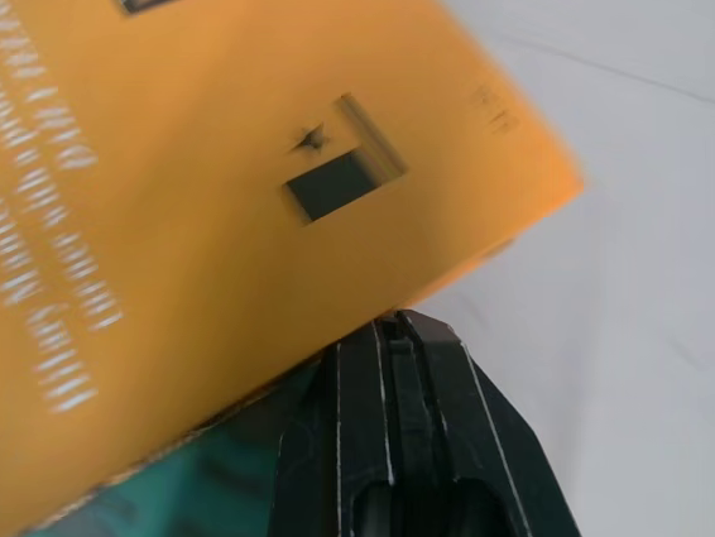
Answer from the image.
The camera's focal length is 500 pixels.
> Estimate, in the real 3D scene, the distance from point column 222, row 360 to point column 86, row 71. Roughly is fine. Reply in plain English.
Estimated: 0.06 m.
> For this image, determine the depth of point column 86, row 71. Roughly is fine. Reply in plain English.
It's about 0.09 m away.
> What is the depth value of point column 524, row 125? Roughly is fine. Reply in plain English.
Point column 524, row 125 sits about 0.10 m away.
